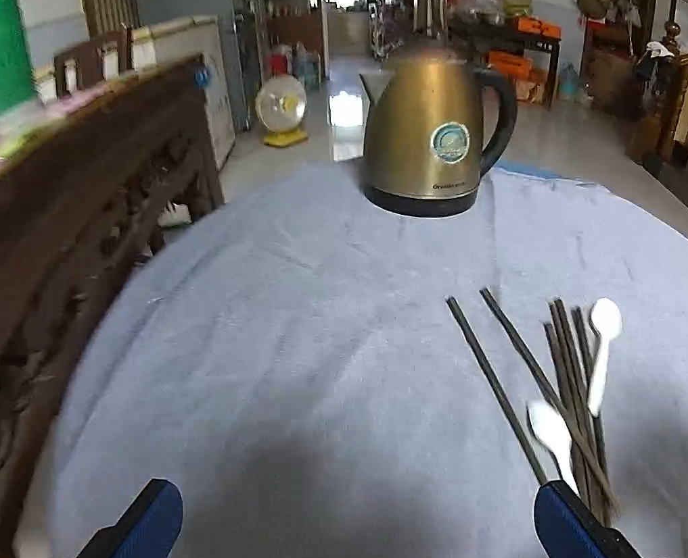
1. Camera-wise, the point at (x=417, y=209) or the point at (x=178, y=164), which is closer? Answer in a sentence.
The point at (x=417, y=209) is closer to the camera.
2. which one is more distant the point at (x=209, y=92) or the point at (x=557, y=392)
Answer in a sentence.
It would be the point at (x=209, y=92).
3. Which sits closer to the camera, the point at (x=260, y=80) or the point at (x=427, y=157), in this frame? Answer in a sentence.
The point at (x=427, y=157) is the nearer one.
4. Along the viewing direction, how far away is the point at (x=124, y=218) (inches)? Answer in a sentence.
The depth is 19.1 inches.
